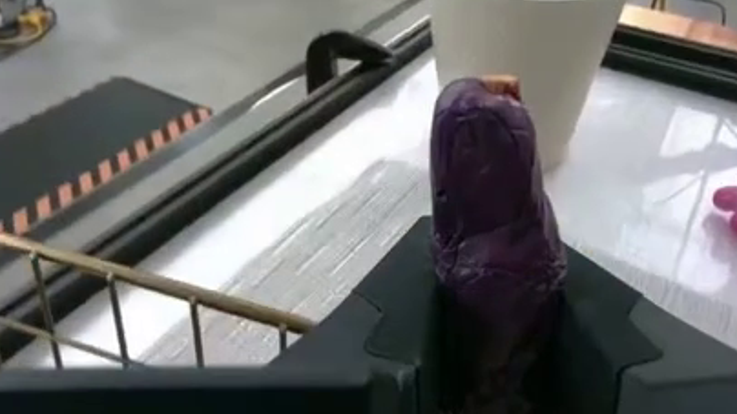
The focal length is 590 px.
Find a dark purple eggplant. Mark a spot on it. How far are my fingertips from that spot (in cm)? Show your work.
Where the fingertips would meet: at (481, 245), depth ≈ 11.0 cm
Dark purple eggplant: at (495, 217), depth ≈ 8.1 cm
Forward = object depth - fingertip depth = 8.1 - 11.0 = -2.9 cm
Right of the fingertips ≈ -0.1 cm
Down from the fingertips ≈ -0.9 cm
Distance = √(forward² + right² + down²) = √((-2.9)² + (-0.1)² + (-0.9)²) = 3.0 cm
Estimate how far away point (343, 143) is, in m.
0.440
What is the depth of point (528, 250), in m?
0.079
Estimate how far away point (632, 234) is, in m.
0.369
